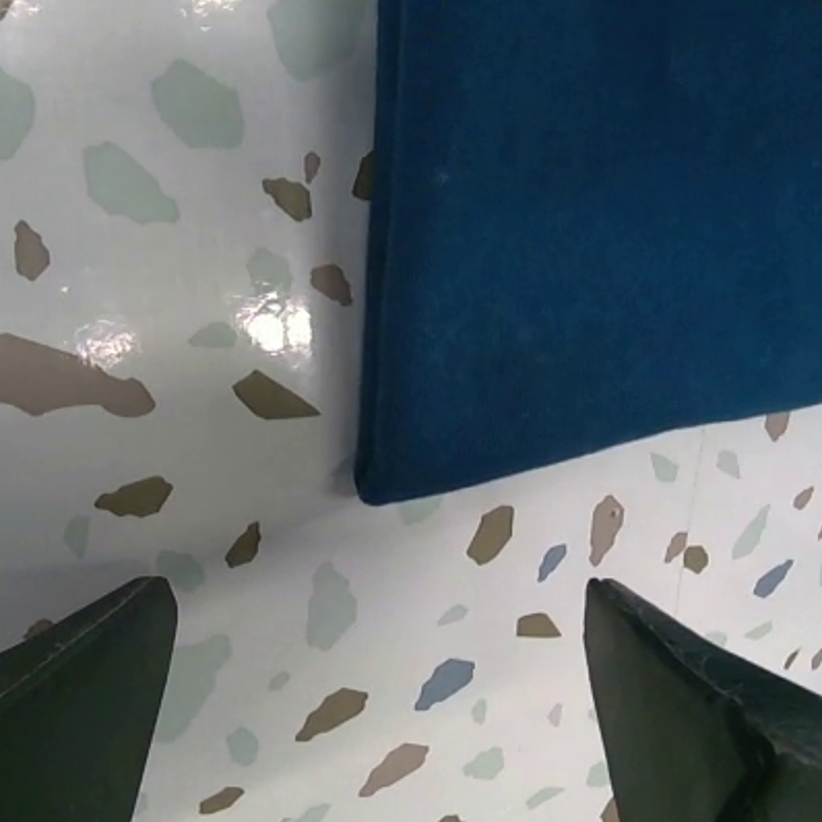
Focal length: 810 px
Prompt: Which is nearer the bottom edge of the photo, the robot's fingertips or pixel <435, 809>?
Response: pixel <435, 809>

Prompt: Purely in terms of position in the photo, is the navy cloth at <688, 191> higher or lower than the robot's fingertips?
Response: higher

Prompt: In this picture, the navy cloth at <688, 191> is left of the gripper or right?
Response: right

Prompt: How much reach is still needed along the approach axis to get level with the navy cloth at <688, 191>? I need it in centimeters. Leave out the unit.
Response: 8.8

